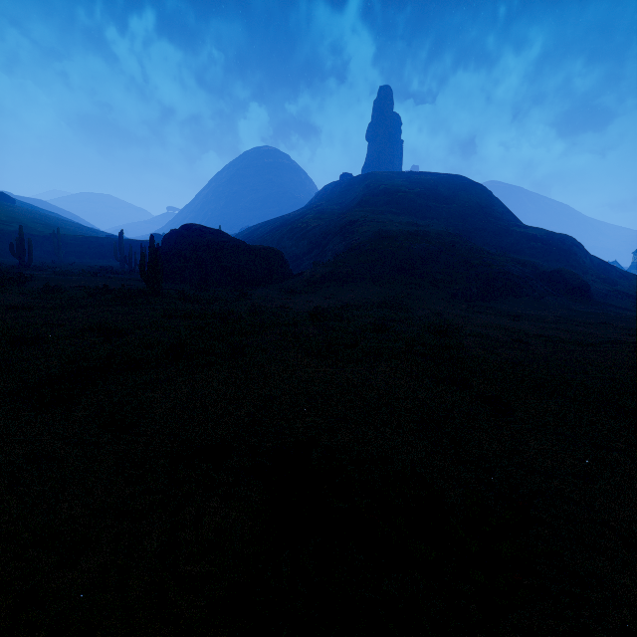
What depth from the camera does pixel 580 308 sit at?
26484mm

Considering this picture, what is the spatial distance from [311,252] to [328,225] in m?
5.89

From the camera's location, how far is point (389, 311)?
16.7 m

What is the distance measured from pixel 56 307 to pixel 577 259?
60.6 m

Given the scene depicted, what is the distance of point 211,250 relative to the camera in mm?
24719

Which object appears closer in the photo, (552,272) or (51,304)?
(51,304)

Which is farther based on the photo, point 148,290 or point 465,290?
point 465,290

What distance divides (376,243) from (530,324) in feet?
58.6

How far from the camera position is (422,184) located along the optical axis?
64875 millimetres

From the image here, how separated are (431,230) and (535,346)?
112 ft

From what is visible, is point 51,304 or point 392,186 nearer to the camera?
point 51,304

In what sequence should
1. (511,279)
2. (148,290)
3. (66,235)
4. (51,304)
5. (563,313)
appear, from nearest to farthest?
(51,304), (148,290), (563,313), (511,279), (66,235)

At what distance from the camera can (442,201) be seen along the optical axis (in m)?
59.8

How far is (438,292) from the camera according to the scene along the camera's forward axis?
23359 mm

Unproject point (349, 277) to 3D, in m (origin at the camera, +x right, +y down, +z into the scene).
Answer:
(2.48, -3.27, 25.22)

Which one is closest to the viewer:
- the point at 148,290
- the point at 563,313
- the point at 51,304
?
the point at 51,304

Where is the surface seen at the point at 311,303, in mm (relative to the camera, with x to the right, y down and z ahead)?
(-417, -862, 17797)

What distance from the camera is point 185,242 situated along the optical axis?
82.4 feet

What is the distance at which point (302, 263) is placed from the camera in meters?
44.4

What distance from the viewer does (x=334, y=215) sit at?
196 feet

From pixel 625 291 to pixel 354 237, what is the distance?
3528cm

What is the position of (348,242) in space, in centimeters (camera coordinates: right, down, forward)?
(329, -824, 3447)

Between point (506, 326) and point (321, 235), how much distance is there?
1332 inches
